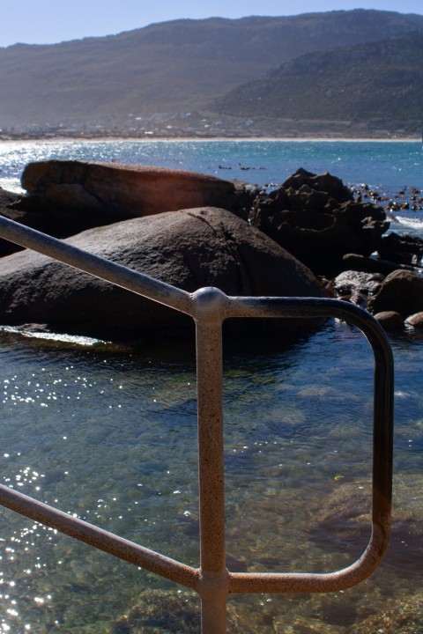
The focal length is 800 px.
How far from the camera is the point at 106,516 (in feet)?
12.3

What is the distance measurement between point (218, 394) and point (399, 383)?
175 inches

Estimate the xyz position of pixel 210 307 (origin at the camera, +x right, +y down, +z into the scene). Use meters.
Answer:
(0.00, -0.02, 1.74)

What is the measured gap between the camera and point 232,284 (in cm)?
713

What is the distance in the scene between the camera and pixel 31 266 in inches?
290

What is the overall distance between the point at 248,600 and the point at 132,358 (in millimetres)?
3427

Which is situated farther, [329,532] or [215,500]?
[329,532]

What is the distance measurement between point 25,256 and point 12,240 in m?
6.07

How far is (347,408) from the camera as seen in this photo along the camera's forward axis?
5.33m

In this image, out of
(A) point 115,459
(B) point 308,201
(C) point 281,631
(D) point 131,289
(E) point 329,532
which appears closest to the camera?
(D) point 131,289

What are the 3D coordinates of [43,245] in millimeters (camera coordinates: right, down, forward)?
(-370, -158, 1764)

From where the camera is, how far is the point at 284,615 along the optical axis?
9.93 feet

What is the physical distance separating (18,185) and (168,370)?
2210cm

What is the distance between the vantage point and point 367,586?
324 centimetres

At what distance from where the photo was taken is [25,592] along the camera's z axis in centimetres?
309

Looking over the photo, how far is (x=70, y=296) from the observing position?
700 cm

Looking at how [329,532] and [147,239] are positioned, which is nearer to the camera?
[329,532]

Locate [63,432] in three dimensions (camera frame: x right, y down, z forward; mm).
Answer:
(-871, 684, 4723)

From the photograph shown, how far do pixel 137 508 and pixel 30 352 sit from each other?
284 cm

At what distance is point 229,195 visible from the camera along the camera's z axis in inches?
396

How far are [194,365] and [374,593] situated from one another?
3230 millimetres

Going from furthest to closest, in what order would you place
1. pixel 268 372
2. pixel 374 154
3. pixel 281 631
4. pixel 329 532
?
pixel 374 154 > pixel 268 372 > pixel 329 532 > pixel 281 631
